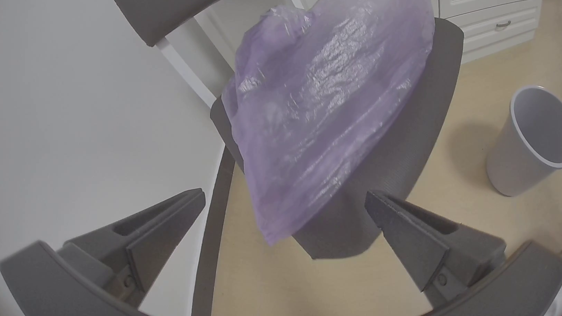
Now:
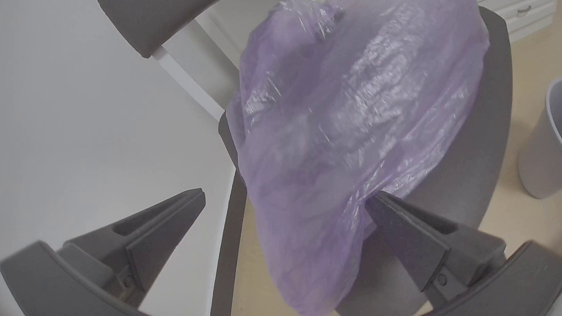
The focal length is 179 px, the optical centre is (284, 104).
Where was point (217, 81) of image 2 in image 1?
[208, 76]
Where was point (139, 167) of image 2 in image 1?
[131, 150]
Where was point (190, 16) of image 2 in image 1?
[194, 12]
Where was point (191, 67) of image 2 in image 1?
[185, 60]
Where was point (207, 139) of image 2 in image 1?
[196, 130]
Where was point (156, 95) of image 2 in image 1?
[150, 84]
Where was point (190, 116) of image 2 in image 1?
[181, 106]
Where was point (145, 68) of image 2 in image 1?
[142, 58]
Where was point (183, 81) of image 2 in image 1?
[181, 70]
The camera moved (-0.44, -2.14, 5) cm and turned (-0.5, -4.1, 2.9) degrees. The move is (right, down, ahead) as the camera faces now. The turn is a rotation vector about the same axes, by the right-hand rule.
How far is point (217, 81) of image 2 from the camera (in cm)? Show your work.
Match in image 1: (208, 76)
Lens distortion: small
Without the rotation = (208, 76) rotated by (0.5, 4.1, -2.9) degrees = (221, 79)
Shift in x = 221 - 217 = 4 px, too small to triangulate
Depth ~ 77.2 cm
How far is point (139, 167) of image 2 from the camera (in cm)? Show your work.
Match in image 1: (131, 150)
Lens distortion: too large to triangulate
Depth ~ 39.9 cm
